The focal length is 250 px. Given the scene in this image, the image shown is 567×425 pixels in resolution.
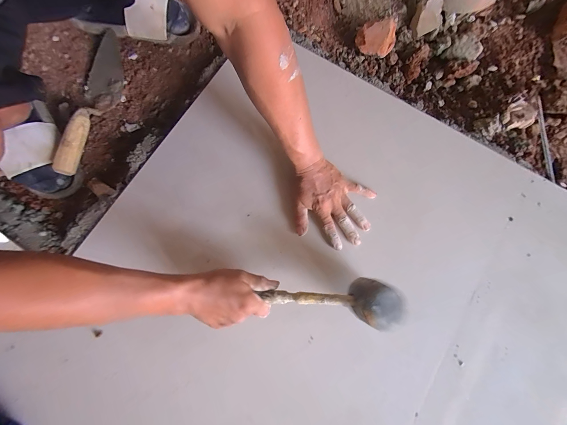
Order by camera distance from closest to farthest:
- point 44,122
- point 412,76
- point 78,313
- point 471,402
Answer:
1. point 78,313
2. point 471,402
3. point 44,122
4. point 412,76

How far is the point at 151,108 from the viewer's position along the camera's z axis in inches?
20.47

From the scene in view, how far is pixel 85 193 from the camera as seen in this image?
48.8 cm

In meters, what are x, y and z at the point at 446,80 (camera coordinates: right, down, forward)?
(0.365, -0.295, 0.554)

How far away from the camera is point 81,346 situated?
0.395m

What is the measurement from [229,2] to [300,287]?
371mm

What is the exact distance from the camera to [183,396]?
388 millimetres

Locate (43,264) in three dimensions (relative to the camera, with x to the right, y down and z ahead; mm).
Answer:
(-225, 49, 233)

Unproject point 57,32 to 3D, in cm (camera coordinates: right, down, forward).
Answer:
(-48.9, -38.9, 53.6)

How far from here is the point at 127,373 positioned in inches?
15.16

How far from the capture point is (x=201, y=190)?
45.0 cm

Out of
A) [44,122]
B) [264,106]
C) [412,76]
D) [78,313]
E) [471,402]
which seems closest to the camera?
[78,313]

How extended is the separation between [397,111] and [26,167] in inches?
27.65

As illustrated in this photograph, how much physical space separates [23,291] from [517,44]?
0.921m

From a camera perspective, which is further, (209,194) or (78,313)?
(209,194)

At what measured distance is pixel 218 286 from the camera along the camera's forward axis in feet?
1.067

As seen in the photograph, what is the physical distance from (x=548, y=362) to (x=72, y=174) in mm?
862

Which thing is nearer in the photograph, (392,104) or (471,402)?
(471,402)

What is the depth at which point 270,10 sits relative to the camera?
0.791 ft

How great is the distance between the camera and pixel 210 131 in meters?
0.474

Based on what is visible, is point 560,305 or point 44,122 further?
point 44,122

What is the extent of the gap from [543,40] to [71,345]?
1.093 m

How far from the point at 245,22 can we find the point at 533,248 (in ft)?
1.818
